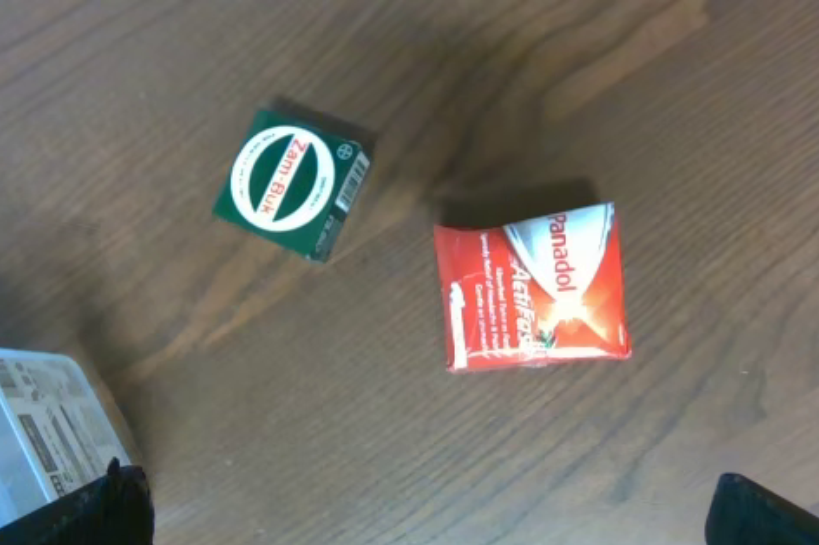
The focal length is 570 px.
Can you confirm the jaws are lined up with the small green box at pixel (301, 167) to within 4 centimetres? Return a boolean.
False

What is the distance between the camera and the small green box at pixel (301, 167) (cm)?
28.6 centimetres

